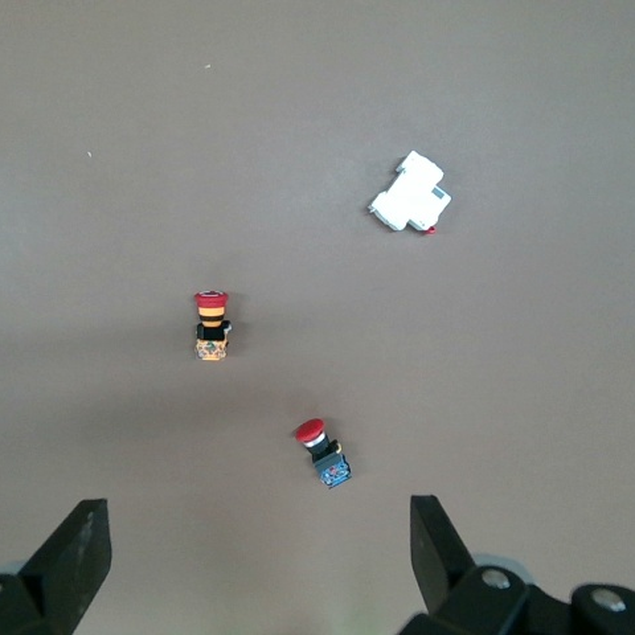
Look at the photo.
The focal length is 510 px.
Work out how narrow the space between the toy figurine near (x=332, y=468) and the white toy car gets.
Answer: 23.8 cm
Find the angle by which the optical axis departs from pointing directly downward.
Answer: 9°
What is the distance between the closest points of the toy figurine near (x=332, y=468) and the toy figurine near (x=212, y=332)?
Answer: 12.5 cm
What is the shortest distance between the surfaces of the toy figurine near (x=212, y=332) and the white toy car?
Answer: 18.5 cm
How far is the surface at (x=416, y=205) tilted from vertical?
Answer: 90°
